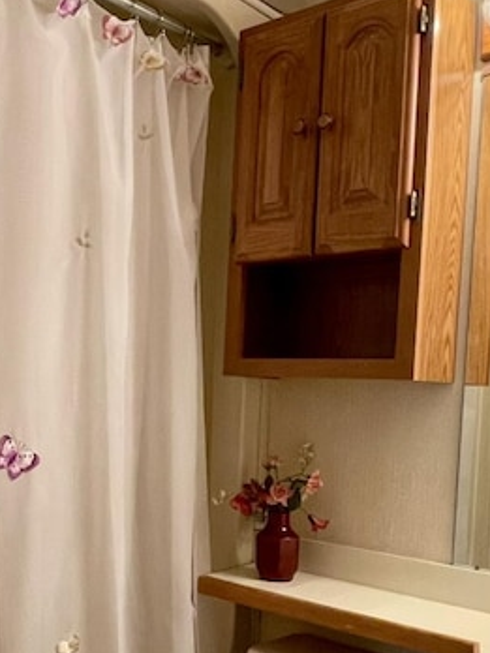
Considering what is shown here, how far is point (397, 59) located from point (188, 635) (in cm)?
126

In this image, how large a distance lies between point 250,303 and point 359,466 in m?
0.46

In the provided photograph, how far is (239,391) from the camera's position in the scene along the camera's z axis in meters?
1.98

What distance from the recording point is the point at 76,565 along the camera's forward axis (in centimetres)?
148

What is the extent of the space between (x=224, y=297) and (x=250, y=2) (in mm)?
656

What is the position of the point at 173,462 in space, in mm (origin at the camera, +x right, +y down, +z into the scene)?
(-159, 306, 1706)

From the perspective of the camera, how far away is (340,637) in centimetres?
182

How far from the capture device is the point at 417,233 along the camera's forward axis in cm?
160

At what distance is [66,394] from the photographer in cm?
149

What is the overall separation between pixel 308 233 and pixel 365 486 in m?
0.60

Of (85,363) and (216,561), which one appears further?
(216,561)

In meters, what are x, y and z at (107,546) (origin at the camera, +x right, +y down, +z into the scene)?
(-0.28, 0.45, 1.52)

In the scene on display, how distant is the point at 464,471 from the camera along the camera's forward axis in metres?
1.70

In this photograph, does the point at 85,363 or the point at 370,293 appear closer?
the point at 85,363

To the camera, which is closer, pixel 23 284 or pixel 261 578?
pixel 23 284

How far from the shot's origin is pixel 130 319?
1638 mm

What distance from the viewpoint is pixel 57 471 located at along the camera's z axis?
145 centimetres

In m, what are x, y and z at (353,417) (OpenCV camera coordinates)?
(0.25, 0.22, 1.88)

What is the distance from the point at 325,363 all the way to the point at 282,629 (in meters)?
0.76

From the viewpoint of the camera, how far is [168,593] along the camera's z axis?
66.1 inches

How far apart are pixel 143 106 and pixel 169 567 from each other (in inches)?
39.0
